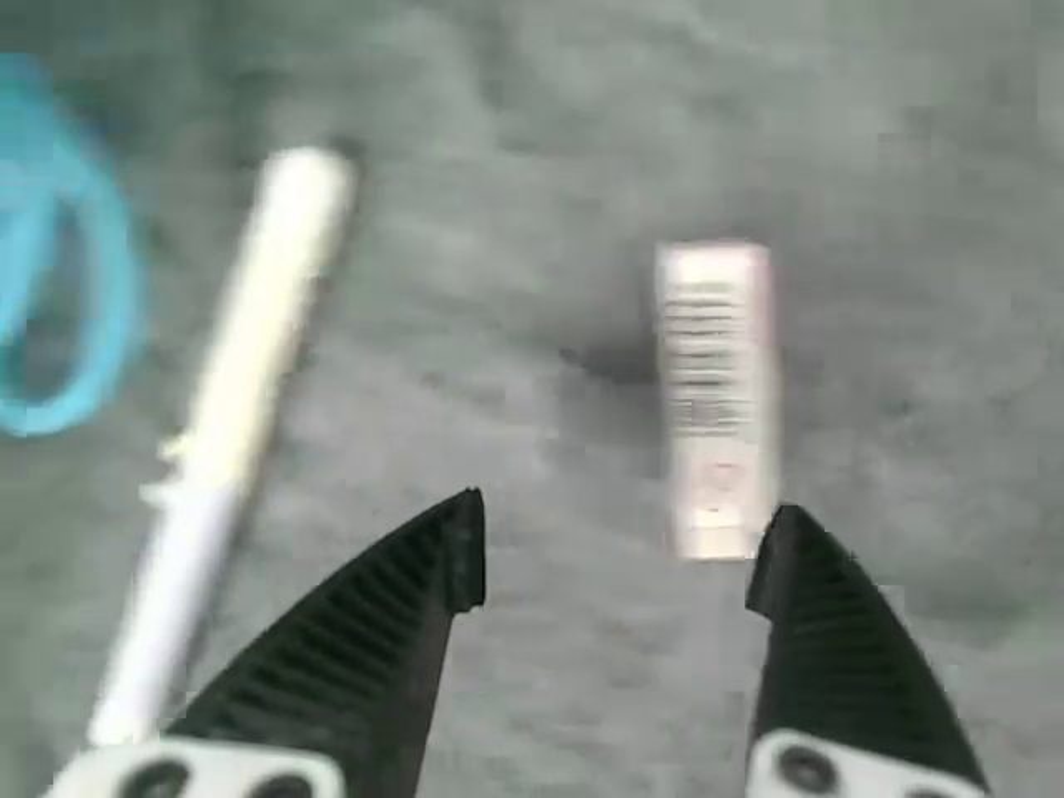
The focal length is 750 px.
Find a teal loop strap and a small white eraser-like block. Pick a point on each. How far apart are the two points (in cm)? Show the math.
Teal loop strap: at (49, 298), depth ≈ 14.5 cm
Small white eraser-like block: at (714, 389), depth ≈ 13.2 cm
Gap in the image plane ≈ 12.7 cm
Depth gap = 14.5 - 13.2 = 1.3 cm
Straight-line distance = sqrt(gap in the image plane^2 + depth gap^2) = sqrt(12.7^2 + 1.3^2) = 12.8 cm
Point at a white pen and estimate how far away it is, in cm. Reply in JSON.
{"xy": [233, 431], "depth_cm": 14.3}
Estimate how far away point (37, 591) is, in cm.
16.7
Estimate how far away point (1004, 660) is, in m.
0.163
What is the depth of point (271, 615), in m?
0.167
